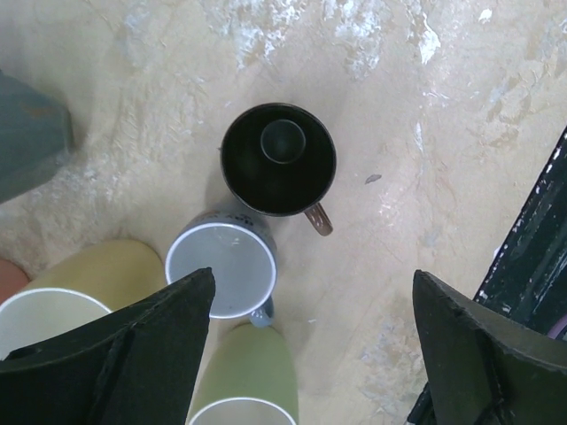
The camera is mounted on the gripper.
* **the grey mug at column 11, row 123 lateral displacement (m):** left 0.17
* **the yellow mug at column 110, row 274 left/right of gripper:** left
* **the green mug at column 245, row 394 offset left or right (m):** left 0.05
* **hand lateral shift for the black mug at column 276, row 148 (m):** left 0.04
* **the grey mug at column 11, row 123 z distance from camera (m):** 0.21
